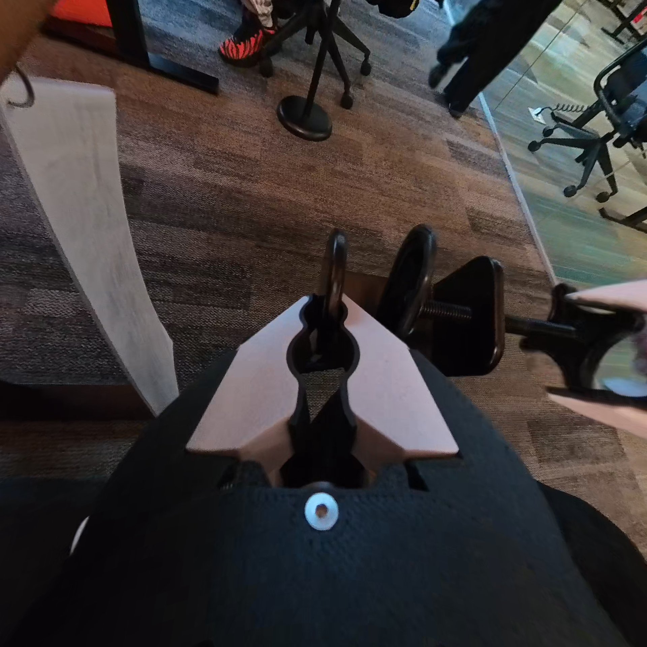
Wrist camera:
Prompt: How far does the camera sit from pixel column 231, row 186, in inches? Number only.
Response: 37.1

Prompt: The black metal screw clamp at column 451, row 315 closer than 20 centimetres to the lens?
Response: Yes

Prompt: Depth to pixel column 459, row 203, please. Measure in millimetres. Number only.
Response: 1359

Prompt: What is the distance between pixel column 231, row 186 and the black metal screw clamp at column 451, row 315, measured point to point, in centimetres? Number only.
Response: 101.3

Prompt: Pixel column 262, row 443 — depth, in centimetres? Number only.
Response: 6.5

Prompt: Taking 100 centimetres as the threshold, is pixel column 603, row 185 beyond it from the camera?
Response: Yes

